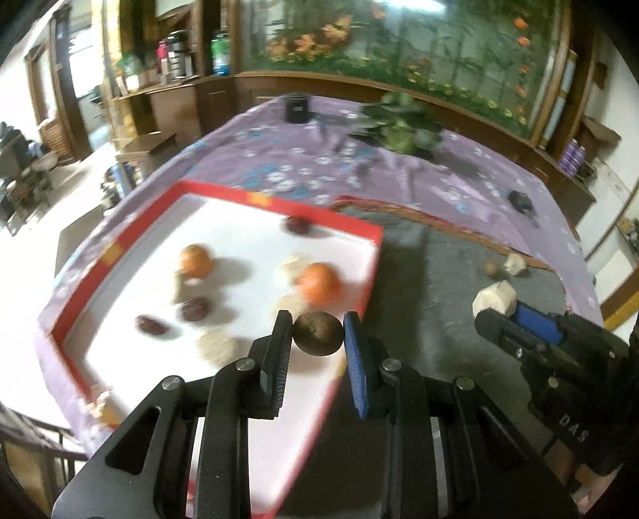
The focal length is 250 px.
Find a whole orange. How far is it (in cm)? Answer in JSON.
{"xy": [318, 283], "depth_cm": 18.2}
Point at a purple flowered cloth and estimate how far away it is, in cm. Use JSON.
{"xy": [311, 163], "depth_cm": 36.6}
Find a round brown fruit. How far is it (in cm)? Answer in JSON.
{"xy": [318, 332], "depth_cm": 11.5}
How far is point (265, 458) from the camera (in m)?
0.12
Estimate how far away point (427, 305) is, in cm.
21.6
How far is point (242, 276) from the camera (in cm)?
21.6
